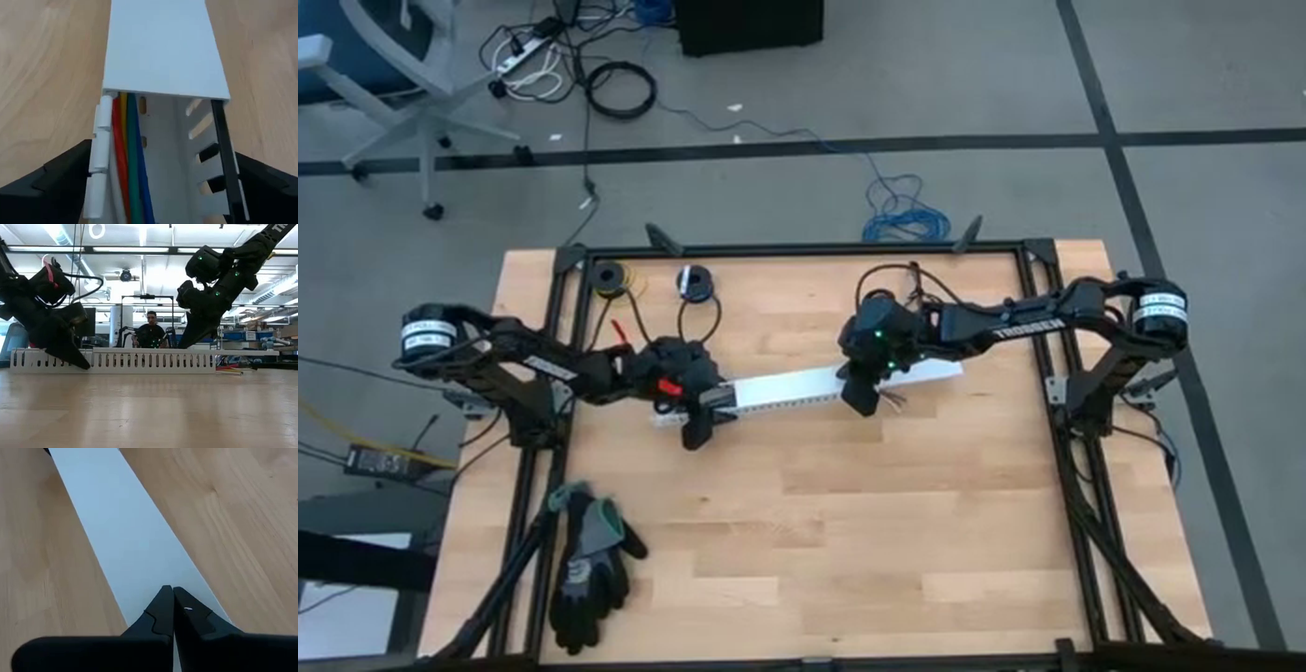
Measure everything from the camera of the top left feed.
Q: Figure out whether the thin dark strip at (223, 149) lies left or right of the hand.
A: Right!
Q: What depth would a depth sensor at the camera report for the thin dark strip at (223, 149)?
A: I'd estimate 7.5 centimeters.
